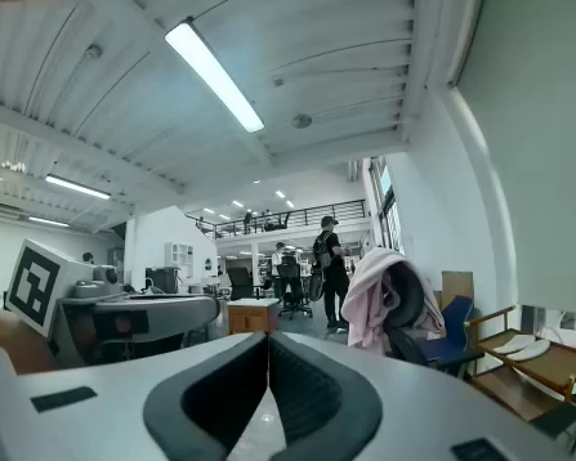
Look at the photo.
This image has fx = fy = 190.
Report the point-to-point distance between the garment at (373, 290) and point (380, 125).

Approximately 266 centimeters.

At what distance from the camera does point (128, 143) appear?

204 centimeters.

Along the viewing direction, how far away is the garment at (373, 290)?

Approximately 51 centimeters.

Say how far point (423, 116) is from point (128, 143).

It comes to 365 centimeters.

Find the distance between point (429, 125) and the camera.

Estimated at 168 centimeters.

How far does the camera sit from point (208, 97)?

169 centimeters.

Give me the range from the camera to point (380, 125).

Close to 237 centimeters.

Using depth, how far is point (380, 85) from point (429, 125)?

I'd say 65 centimeters.

